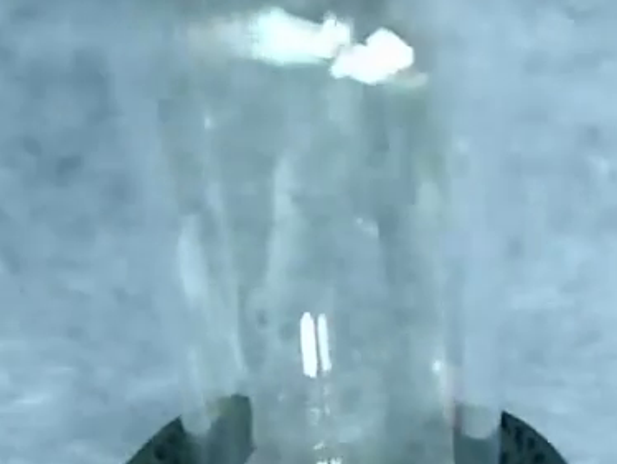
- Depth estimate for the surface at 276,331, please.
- 0.109 meters.
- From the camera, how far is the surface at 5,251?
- 0.114 meters.
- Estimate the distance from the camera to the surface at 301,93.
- 0.098 meters.
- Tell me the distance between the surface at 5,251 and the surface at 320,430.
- 0.053 meters.
